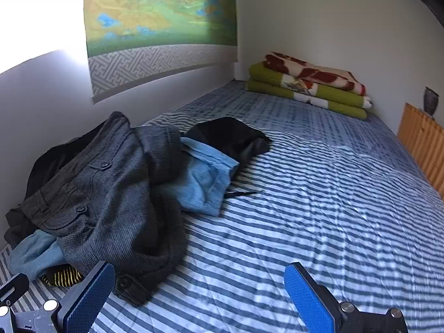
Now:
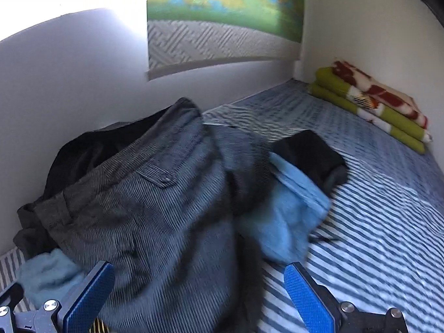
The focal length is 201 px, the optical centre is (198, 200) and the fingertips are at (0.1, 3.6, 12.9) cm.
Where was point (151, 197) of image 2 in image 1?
[96, 177]
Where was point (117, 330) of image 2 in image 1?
[76, 264]
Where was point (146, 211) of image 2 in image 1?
[94, 188]
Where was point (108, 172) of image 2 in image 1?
[69, 170]
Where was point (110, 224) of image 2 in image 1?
[73, 203]
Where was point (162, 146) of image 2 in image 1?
[103, 147]
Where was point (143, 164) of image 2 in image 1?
[92, 160]
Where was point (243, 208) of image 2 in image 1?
[163, 178]
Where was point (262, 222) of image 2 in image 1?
[179, 185]
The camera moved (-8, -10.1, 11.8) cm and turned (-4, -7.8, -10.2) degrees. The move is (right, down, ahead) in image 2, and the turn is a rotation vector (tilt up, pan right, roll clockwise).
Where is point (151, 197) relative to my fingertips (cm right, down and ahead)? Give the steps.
Match in image 1: (96, 177)
Lens distortion: too large to triangulate
Depth by eye ≈ 28.2 cm
Right of the camera ≈ -6.8 cm
Down from the camera ≈ -0.4 cm
From the fingertips = (right, down, depth) - fingertips = (-6.8, -0.4, 28.2) - (0.1, 3.6, 12.9) = (-6.9, -4.0, 15.3) cm
Would closing now pinch that exact spot? no
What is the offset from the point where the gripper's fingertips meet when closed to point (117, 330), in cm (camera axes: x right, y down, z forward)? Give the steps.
Match in image 1: (76, 264)
Lens distortion: too large to triangulate
Depth by eye ≈ 18.6 cm
Right of the camera ≈ -9.7 cm
Down from the camera ≈ 15.3 cm
From the fingertips = (right, down, depth) - fingertips = (-9.7, 15.3, 18.6) - (0.1, 3.6, 12.9) = (-9.8, 11.7, 5.7) cm
Would closing now pinch that exact spot? no
